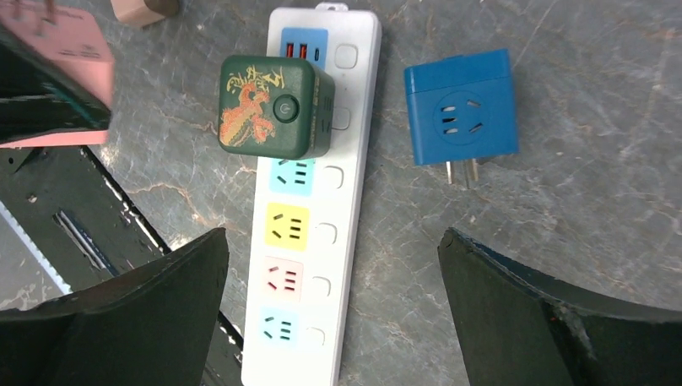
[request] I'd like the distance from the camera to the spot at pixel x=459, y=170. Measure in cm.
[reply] Somewhere near 27.1 centimetres.
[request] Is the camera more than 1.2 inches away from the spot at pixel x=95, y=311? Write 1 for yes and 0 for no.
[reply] 1
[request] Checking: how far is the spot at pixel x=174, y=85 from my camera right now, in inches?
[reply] 12.3 inches from the camera.
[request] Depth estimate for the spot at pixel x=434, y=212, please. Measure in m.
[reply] 0.279 metres from the camera.
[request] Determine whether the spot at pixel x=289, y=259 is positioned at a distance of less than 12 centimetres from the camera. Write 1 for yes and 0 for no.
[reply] 0
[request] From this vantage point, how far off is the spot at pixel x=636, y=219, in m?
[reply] The spot at pixel x=636, y=219 sits about 0.249 metres away.
